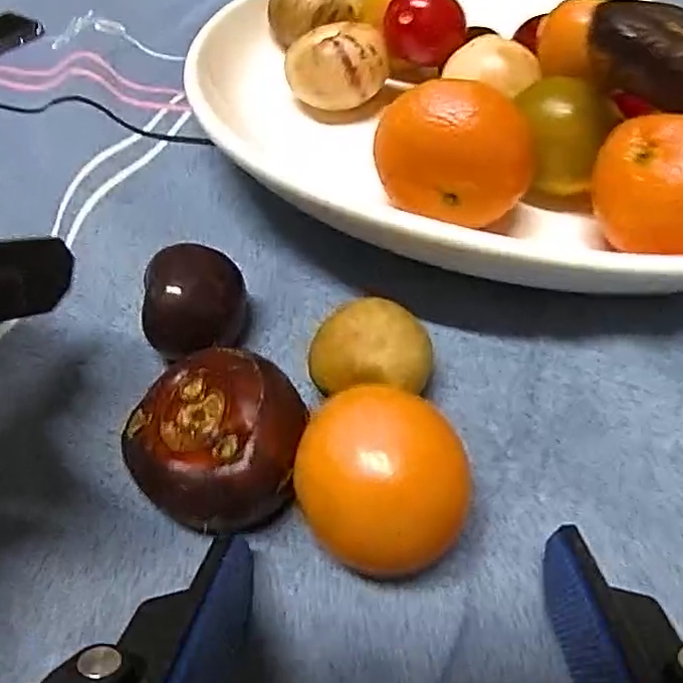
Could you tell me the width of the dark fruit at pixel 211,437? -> 0.039m
